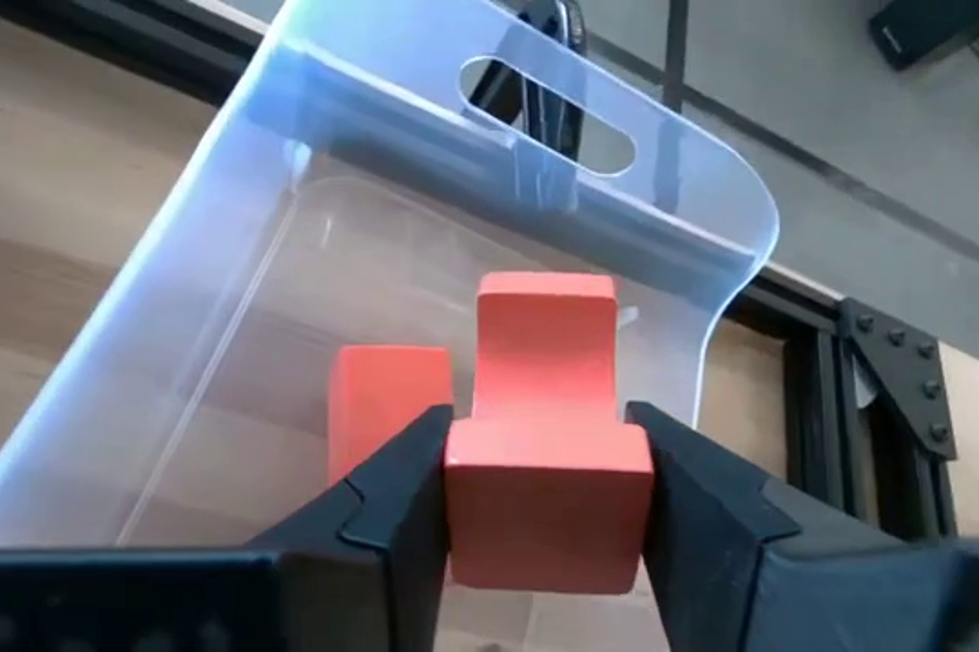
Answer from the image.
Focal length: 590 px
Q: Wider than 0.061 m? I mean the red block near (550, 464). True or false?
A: False.
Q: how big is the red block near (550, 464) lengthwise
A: Approximately 0.053 m.
